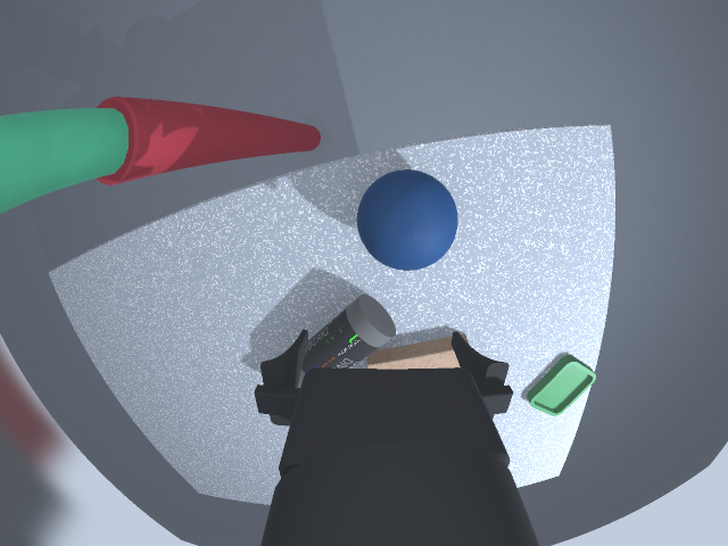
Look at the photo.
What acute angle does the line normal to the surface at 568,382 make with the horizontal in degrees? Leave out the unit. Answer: 90
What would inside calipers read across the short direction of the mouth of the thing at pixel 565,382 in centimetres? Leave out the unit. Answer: 5.6
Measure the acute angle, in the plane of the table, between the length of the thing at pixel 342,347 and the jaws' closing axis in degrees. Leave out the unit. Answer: 47
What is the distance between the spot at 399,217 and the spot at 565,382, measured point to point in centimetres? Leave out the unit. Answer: 29.7
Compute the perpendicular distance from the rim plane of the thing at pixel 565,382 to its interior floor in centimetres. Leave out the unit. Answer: 0.8
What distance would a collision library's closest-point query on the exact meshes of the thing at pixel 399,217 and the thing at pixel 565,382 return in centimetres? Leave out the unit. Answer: 20.8
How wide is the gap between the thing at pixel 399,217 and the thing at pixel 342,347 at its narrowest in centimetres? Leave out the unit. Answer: 4.3
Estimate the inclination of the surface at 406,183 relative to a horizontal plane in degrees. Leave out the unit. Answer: 55
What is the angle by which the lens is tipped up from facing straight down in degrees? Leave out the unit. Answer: 23
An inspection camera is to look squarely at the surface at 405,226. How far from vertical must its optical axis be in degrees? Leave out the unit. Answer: 9
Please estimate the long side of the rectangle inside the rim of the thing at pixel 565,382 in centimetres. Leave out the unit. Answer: 6.6
